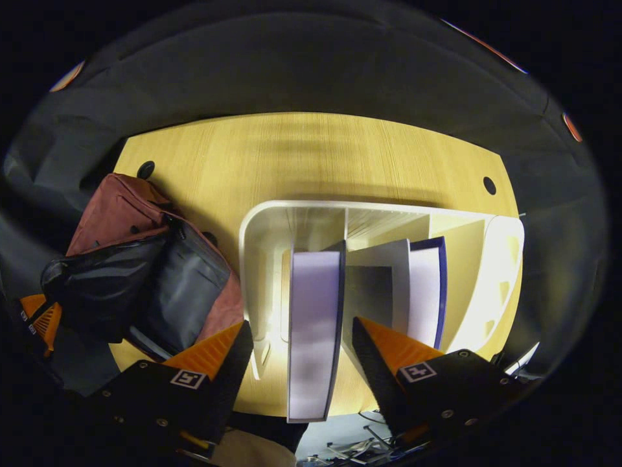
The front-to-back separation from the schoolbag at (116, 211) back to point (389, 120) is 6 inches.
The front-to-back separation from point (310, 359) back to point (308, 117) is 11 inches.
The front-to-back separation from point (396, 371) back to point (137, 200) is 6 inches.
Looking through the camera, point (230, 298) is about 11 inches away.
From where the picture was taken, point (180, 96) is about 9 inches away.
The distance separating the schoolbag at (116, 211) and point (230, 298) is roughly 10 inches.
